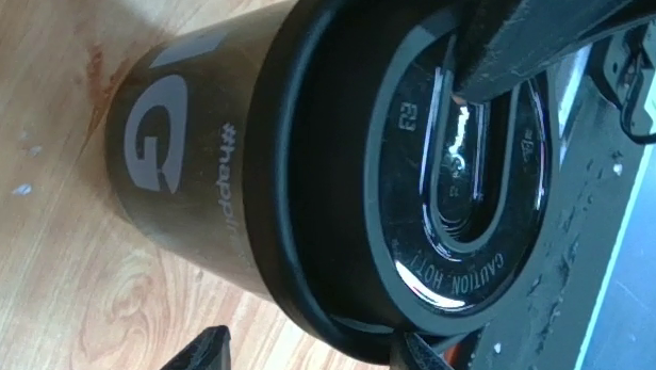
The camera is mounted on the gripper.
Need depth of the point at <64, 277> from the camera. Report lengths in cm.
19.4

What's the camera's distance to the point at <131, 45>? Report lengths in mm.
204

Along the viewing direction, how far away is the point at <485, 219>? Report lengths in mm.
148

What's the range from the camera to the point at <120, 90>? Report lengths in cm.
19.9

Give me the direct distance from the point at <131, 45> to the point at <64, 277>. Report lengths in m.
0.070

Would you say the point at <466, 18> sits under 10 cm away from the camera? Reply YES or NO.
NO

